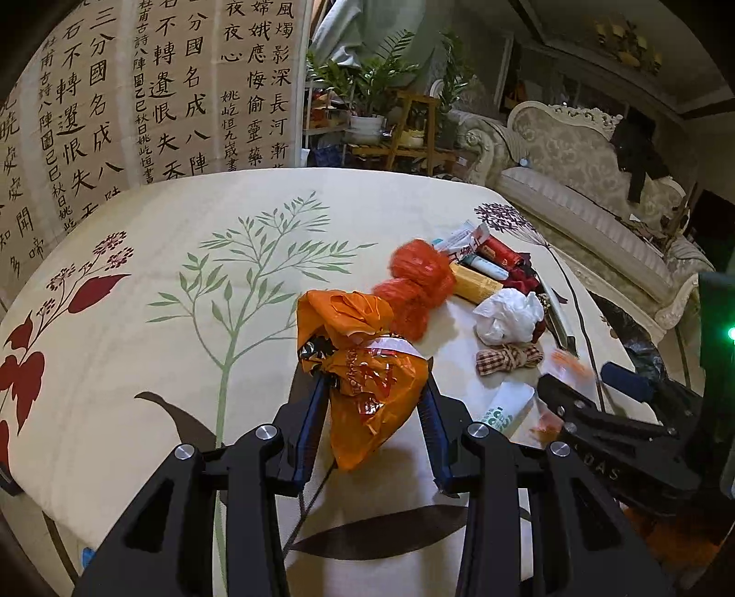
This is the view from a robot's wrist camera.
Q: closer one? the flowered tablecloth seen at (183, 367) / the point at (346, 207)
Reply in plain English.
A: The flowered tablecloth seen at (183, 367) is closest.
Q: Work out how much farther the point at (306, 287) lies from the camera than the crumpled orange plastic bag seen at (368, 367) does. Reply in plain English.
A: Looks like 10.5 centimeters.
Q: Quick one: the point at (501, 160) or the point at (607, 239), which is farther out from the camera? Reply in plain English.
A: That's the point at (501, 160).
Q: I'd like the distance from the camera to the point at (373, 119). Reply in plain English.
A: It's about 101.3 centimeters away.
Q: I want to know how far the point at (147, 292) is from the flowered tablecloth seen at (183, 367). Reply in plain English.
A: About 9.8 centimeters apart.
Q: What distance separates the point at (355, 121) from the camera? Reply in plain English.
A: Roughly 102.8 centimeters from the viewpoint.
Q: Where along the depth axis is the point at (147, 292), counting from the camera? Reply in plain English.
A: Somewhere near 18.8 centimeters.
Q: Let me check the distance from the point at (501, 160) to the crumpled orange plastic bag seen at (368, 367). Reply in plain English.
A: Roughly 169.3 centimeters in a straight line.
